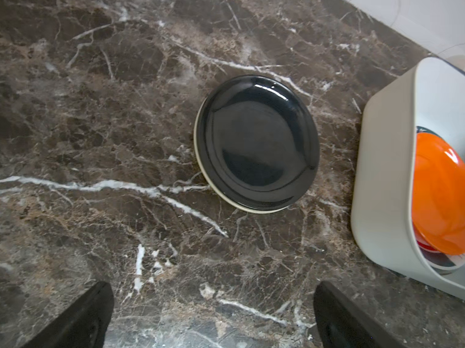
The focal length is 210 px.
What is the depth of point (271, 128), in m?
0.26
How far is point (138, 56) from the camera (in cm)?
23.8
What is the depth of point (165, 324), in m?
0.19
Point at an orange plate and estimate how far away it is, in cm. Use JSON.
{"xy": [445, 205], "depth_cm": 28.2}
